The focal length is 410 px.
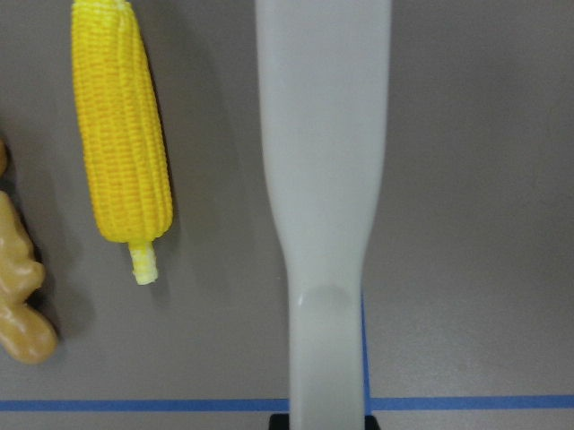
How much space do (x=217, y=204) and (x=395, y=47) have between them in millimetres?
158

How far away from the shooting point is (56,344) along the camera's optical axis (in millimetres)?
335

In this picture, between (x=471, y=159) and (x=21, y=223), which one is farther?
(x=21, y=223)

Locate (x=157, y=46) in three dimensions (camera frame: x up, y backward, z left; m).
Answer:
(0.115, -0.283, 0.089)

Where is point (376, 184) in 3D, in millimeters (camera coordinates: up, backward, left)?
(8, -120, -25)

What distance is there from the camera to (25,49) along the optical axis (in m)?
0.297

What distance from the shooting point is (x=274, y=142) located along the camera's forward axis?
0.383 ft

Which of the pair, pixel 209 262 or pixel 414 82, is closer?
pixel 414 82

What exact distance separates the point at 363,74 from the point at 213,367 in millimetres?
271

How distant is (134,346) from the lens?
0.326m

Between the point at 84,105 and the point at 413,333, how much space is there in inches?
10.47

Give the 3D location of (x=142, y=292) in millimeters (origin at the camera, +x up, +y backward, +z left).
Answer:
(-60, -317, 112)

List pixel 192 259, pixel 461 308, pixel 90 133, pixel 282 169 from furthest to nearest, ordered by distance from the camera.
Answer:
pixel 192 259 → pixel 461 308 → pixel 90 133 → pixel 282 169

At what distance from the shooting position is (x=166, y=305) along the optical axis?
31.6cm

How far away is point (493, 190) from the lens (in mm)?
269

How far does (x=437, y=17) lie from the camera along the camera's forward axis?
10.08 inches

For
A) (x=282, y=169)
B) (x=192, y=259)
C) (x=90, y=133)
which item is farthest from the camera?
(x=192, y=259)

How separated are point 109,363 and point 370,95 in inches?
12.34

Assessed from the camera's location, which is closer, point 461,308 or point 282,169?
point 282,169

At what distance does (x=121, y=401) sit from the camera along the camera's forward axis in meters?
0.336

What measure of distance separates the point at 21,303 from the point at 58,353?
2.15 inches

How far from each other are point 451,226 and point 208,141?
17.5 centimetres

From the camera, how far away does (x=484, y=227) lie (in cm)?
27.4
